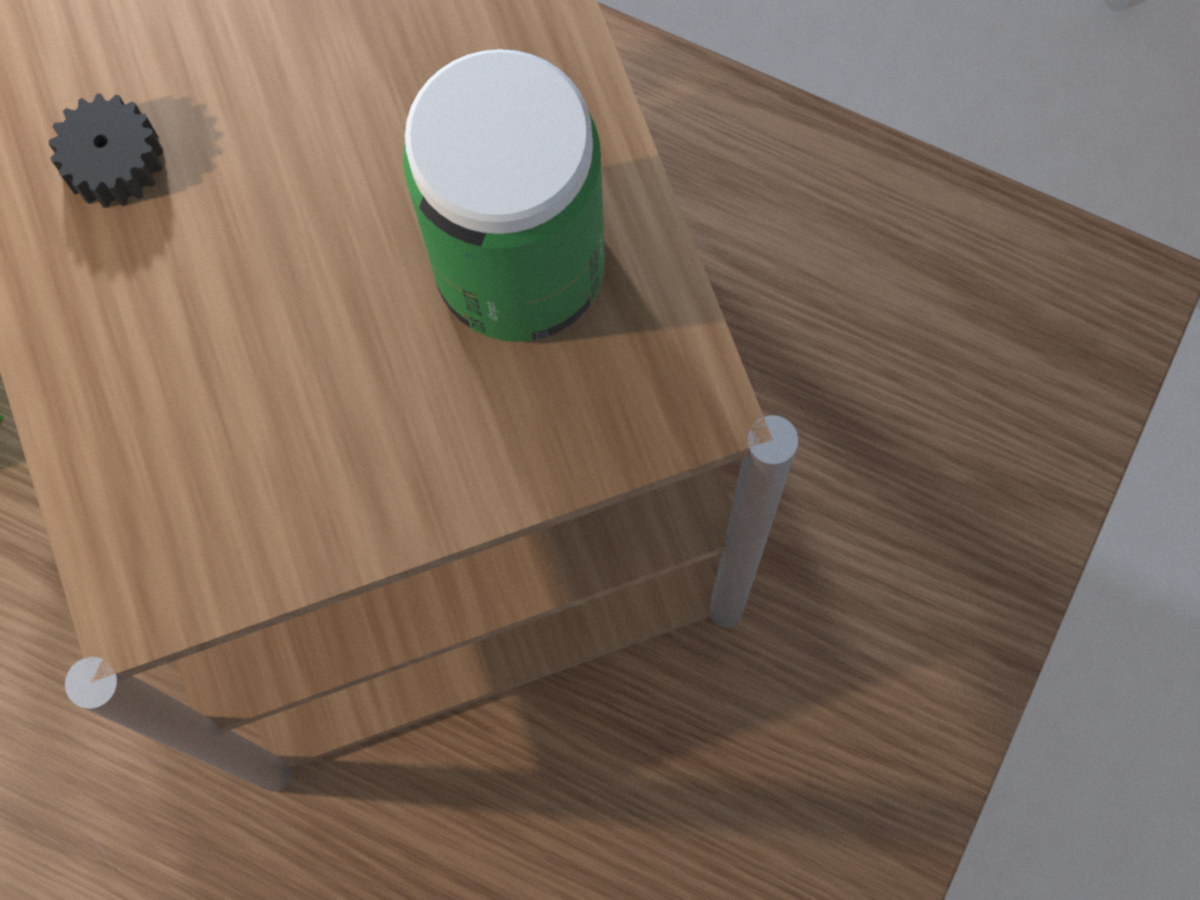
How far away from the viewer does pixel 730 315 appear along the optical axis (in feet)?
4.007

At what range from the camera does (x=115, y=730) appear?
1.159 m

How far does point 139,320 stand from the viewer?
2.619 ft

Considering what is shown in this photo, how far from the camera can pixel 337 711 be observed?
1145 mm

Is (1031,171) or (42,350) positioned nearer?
(42,350)

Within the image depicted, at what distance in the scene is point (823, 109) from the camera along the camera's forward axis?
1258mm

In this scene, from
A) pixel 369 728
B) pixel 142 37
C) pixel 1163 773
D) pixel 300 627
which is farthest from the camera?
pixel 1163 773

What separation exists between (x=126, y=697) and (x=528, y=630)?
0.410 meters

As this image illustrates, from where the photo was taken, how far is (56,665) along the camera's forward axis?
1170mm

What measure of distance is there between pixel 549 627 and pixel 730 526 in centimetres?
25.9

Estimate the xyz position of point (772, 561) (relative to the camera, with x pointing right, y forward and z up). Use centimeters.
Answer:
(10.8, 117.9, -7.0)

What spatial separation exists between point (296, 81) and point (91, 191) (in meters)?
0.101

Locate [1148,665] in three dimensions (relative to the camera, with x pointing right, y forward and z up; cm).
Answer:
(58.3, 200.2, -22.9)

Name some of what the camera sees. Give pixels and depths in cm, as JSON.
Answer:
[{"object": "gear", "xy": [106, 150], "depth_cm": 79.7}]

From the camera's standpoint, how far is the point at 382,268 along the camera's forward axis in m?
0.803

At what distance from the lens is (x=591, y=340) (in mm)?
793

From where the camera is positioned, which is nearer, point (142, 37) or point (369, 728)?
point (142, 37)

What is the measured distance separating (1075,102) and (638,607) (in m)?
1.243
